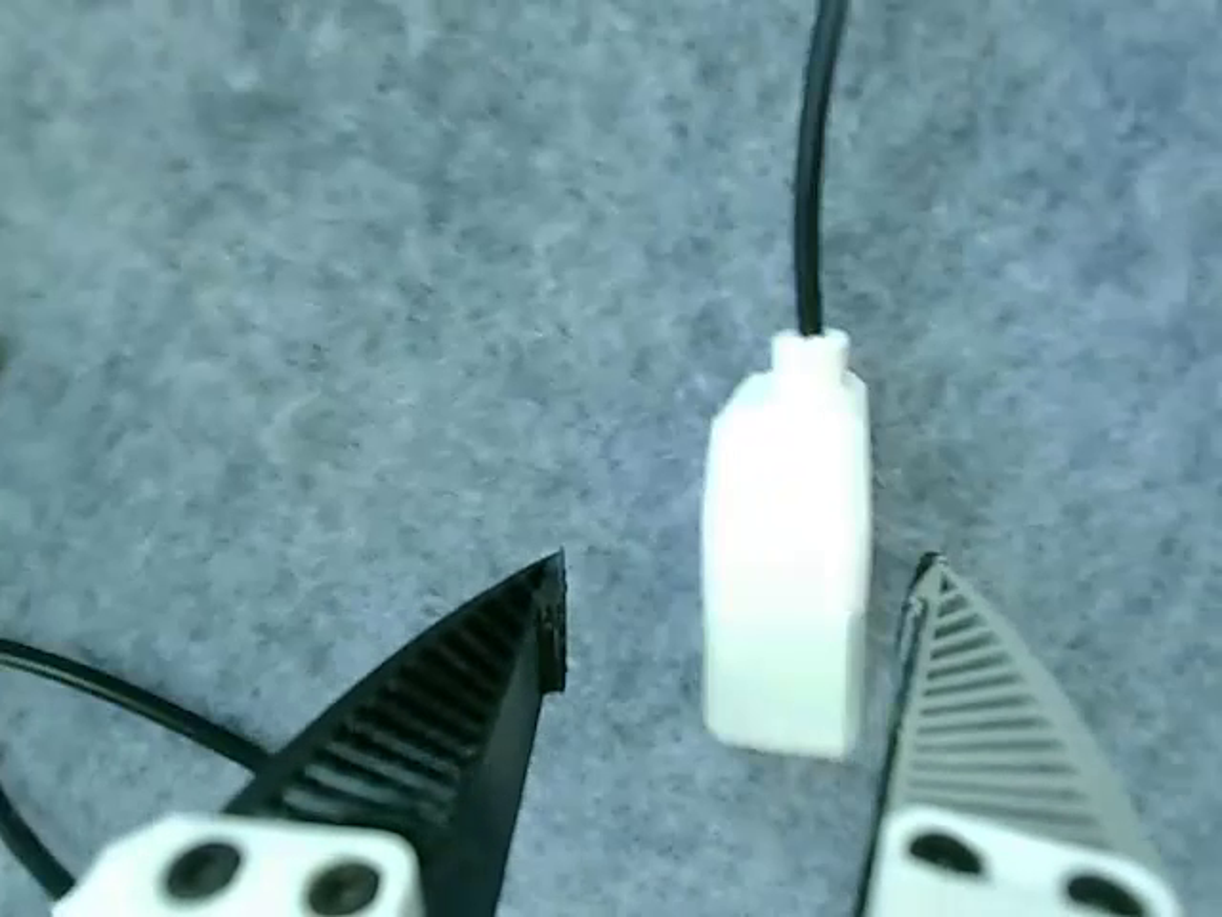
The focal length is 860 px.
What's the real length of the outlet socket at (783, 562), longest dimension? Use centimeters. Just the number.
6.1

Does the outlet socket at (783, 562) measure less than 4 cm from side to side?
Yes

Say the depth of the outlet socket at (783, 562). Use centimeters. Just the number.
11.8

